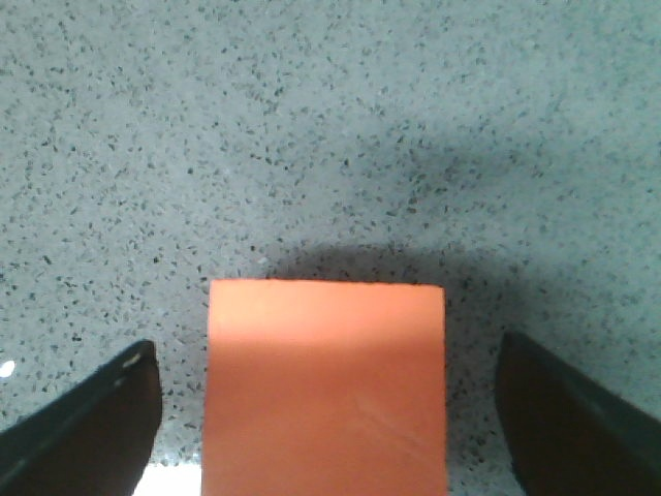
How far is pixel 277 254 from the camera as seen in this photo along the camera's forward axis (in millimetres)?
191

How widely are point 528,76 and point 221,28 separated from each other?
0.419 feet

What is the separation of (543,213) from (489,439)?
8.8 cm

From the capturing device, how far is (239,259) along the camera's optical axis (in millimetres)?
190

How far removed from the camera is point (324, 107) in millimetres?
204

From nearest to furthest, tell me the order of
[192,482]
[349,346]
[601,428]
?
[601,428], [349,346], [192,482]

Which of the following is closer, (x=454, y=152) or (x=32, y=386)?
(x=32, y=386)

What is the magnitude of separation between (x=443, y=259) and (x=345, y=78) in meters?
0.083

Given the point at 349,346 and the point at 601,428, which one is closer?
the point at 601,428

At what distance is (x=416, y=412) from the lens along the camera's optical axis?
124 millimetres

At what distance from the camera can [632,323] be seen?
194mm

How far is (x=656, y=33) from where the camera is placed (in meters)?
0.220

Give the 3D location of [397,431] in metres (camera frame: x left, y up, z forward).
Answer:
(-0.017, -0.047, 0.123)

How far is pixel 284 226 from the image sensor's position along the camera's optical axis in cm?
19.3

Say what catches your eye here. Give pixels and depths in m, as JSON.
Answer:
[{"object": "orange cube", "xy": [327, 414], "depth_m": 0.123}]

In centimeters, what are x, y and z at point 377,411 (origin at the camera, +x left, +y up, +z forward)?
(-1.2, -4.2, 12.3)

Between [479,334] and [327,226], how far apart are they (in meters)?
0.069

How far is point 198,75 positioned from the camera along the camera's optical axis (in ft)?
0.666
